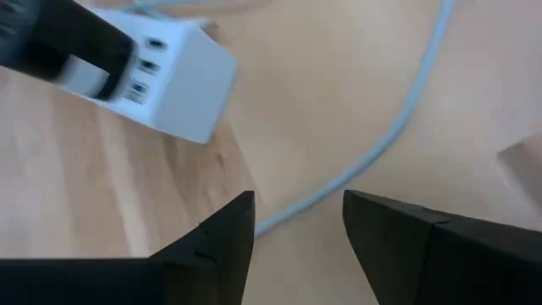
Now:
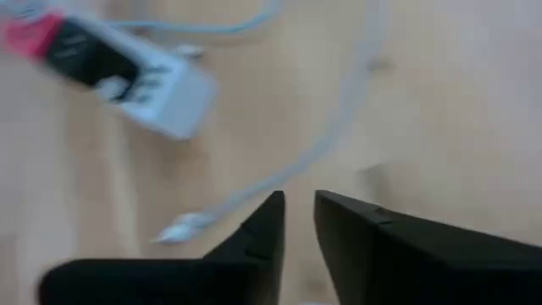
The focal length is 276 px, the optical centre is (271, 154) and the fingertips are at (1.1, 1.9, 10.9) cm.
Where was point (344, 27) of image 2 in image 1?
out of view
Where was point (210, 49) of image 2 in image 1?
[223, 20]
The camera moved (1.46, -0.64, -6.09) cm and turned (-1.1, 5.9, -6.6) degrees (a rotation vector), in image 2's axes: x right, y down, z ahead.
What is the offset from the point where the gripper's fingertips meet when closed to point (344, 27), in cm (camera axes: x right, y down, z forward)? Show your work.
Same point in image 1: out of view, so can't triangulate
Depth by eye: about 18.4 cm
Right of the camera = (x - centre x) * depth / focal length = (344 - 271) * 18.4 / 276 = 4.9 cm
Down from the camera = (y - centre y) * depth / focal length = (27 - 154) * 18.4 / 276 = -8.5 cm
Offset = (right, down, depth) - fingertips = (4.9, -8.5, 18.4) - (1.1, 1.9, 10.9) = (3.8, -10.4, 7.5) cm
Between the fingers? no
